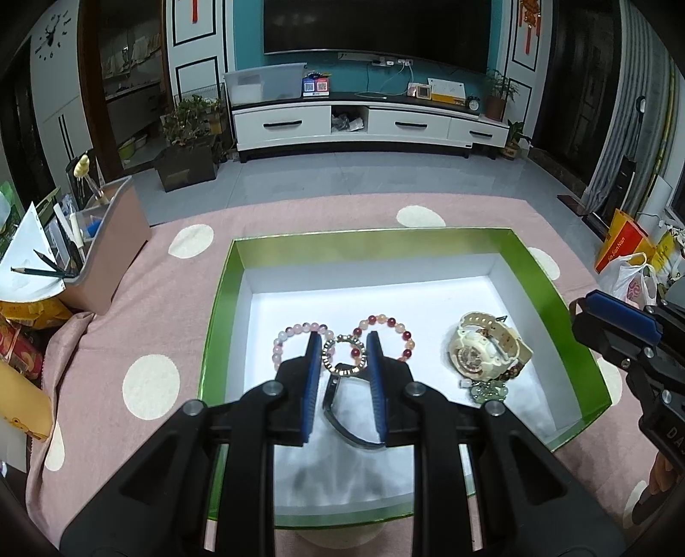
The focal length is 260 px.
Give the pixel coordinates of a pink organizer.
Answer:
(110, 239)

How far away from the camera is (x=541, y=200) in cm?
143.0

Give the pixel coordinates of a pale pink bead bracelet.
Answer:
(295, 332)

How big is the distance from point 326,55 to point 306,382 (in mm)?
1973

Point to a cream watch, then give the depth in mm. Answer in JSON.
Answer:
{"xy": [484, 349], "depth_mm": 174}

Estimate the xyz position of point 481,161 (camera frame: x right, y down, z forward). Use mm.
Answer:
(1122, -889, 1776)

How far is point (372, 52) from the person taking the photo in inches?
51.91

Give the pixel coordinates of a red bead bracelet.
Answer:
(396, 327)

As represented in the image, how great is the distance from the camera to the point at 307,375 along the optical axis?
9.0 centimetres

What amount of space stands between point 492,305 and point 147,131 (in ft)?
12.49

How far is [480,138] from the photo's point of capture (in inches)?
64.41

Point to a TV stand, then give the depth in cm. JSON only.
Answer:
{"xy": [367, 124], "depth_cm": 150.2}

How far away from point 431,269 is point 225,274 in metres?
0.20

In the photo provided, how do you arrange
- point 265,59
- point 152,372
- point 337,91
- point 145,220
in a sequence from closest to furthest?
point 152,372 < point 145,220 < point 265,59 < point 337,91

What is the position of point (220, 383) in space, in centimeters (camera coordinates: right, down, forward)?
(-7.9, 7.3, 14.7)

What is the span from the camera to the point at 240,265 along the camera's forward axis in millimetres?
221

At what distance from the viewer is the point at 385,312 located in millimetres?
249

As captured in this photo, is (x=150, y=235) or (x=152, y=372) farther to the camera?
(x=150, y=235)

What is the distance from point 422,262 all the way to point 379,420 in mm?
199

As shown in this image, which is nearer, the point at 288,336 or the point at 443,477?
the point at 443,477

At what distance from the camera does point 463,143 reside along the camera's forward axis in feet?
5.44

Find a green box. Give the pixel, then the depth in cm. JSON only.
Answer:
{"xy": [222, 292], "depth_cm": 17.4}

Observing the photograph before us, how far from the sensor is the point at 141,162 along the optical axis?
1829 millimetres
